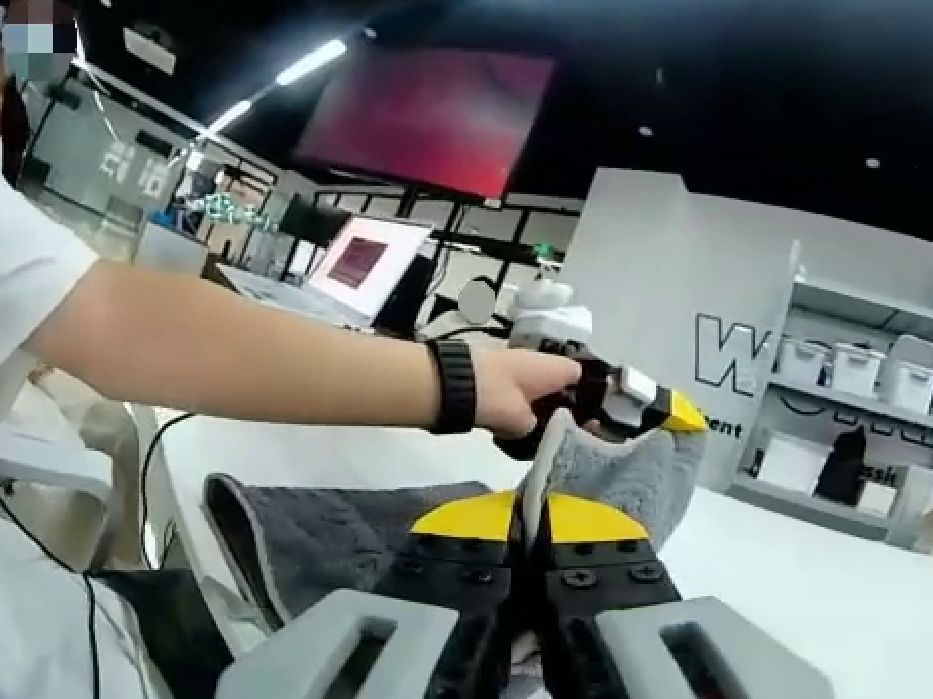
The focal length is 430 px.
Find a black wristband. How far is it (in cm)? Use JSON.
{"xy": [457, 419], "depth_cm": 26.3}
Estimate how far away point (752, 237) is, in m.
2.717
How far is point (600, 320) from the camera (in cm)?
300.7
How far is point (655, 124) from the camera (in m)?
2.647
